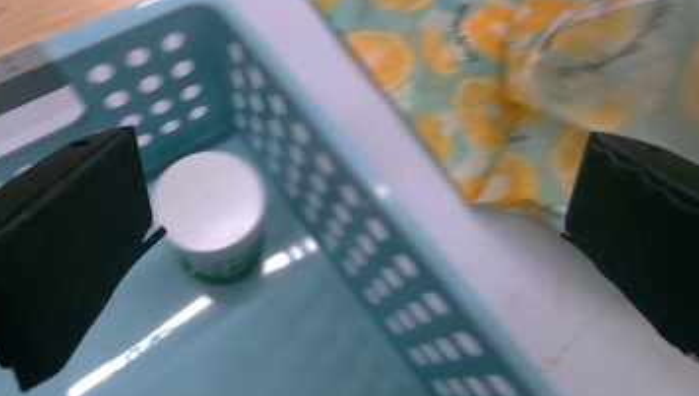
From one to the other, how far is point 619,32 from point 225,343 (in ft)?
0.755

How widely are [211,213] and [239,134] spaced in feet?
0.260

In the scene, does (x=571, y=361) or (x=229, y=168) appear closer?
(x=229, y=168)

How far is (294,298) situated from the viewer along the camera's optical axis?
19.8cm

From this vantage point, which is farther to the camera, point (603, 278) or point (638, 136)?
point (603, 278)

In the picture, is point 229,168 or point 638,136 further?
point 638,136

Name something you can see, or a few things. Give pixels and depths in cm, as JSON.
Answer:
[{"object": "blue basket", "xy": [375, 272], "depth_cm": 16.7}, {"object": "white-lidded jar", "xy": [209, 207], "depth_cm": 15.4}]

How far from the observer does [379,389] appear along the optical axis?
188 mm

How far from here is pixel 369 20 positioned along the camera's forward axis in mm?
263

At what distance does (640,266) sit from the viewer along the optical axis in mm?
70

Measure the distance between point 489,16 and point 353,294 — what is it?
8.22 inches

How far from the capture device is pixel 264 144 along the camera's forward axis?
196 millimetres

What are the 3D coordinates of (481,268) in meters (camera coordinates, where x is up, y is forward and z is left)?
(-0.035, 0.219, -0.066)

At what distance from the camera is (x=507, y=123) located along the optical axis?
0.827 feet

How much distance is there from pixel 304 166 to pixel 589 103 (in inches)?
5.62

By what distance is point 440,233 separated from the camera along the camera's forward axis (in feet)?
0.733

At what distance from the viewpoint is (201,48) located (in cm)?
17.6

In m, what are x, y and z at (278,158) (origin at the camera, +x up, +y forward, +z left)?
(0.018, 0.190, 0.032)
